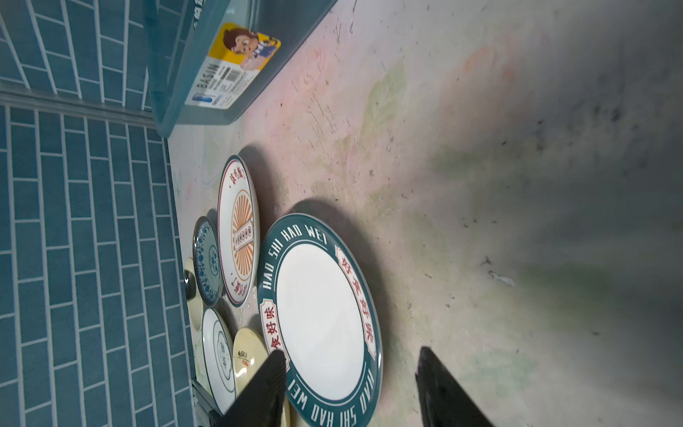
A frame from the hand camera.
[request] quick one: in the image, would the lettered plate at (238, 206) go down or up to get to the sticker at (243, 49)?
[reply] Up.
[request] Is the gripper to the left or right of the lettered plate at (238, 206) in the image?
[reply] Right.
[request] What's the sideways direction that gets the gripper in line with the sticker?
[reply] Left.
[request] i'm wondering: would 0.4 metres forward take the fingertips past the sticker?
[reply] Yes.
